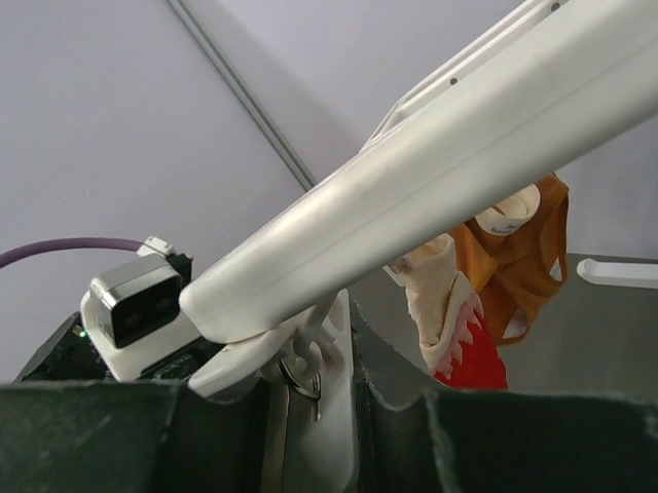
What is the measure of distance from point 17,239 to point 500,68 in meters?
0.83

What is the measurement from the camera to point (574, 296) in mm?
615

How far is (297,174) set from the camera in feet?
3.24

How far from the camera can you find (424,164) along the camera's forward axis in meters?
0.07

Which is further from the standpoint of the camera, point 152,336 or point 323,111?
point 323,111

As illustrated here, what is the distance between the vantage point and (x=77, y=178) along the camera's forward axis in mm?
724

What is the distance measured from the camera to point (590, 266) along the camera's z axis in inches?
24.26

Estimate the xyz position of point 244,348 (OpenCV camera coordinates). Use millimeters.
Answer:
(-19, 22, 89)

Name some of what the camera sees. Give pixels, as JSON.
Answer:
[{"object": "hanger", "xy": [463, 154]}]

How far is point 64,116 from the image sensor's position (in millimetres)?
704

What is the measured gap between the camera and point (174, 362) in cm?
22.2

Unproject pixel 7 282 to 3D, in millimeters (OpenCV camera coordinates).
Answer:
(-547, 56, 678)

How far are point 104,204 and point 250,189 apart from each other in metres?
0.30

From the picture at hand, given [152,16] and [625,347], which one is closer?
[625,347]

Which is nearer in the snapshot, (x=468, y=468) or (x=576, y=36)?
(x=468, y=468)

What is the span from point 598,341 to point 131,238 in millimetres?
810

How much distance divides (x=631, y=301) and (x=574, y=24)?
0.65 metres

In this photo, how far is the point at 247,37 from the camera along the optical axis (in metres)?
0.76
